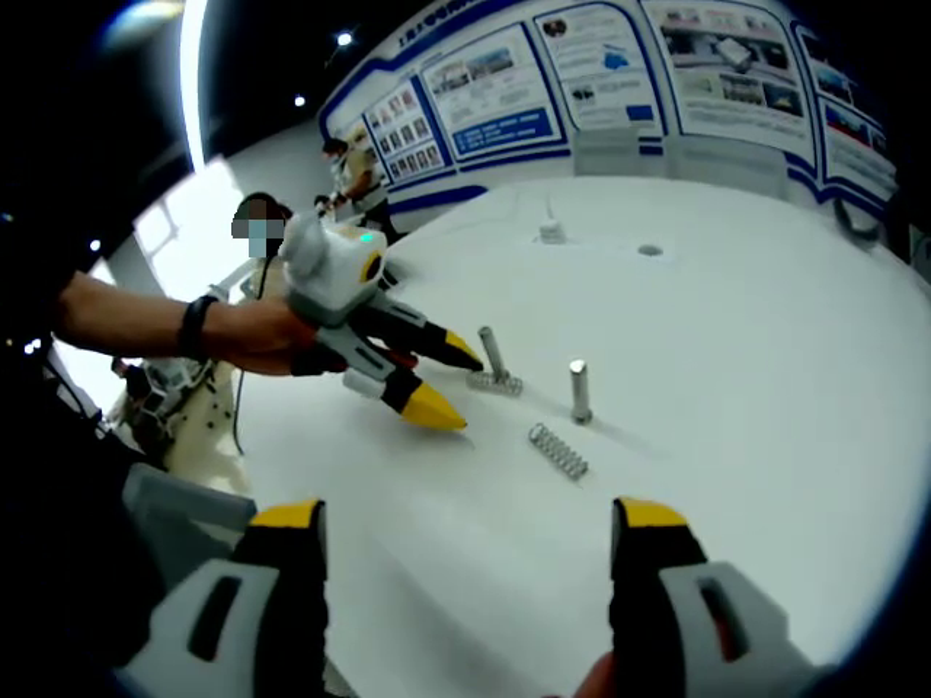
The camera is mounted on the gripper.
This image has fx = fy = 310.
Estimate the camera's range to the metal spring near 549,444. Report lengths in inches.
Roughly 8.4 inches.
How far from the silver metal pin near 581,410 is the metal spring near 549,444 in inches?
Roughly 1.4 inches.
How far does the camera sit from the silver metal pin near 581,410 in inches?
Roughly 8.6 inches.
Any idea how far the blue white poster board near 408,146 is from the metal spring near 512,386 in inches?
Roughly 131.6 inches.
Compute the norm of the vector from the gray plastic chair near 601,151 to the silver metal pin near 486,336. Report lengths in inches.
Roughly 73.7 inches.
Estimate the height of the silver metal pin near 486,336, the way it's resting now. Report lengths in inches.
Roughly 2.2 inches.
